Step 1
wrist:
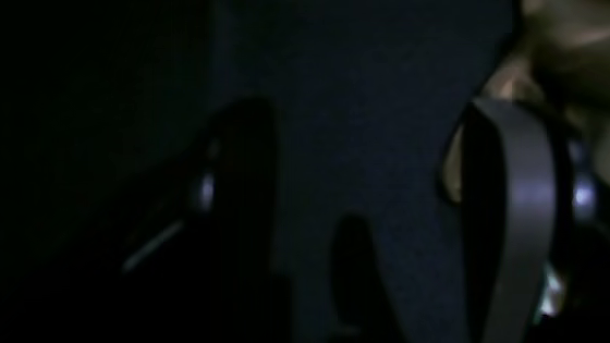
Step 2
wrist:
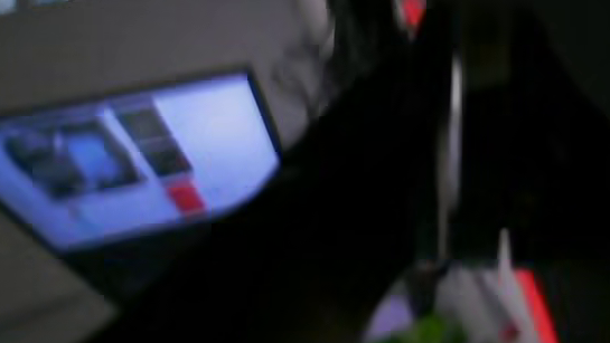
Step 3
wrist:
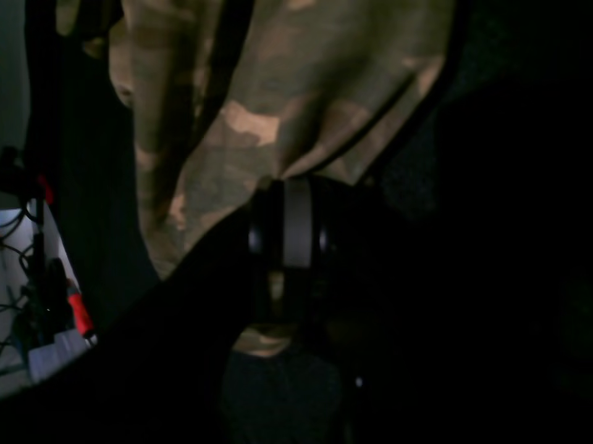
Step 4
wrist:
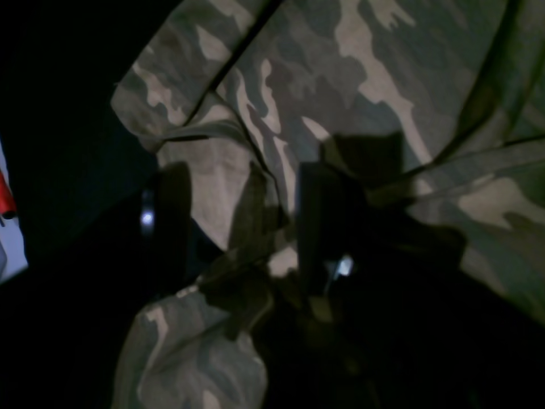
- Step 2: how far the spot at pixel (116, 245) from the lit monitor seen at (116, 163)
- roughly 0.217 m
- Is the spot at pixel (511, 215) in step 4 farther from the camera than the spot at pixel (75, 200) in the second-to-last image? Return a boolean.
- false
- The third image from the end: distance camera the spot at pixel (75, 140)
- roughly 0.949 m
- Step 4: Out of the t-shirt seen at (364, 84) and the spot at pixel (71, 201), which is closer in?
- the t-shirt seen at (364, 84)
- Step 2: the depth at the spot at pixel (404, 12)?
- roughly 0.507 m
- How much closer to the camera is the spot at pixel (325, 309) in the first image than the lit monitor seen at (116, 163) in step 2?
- 0.744 m
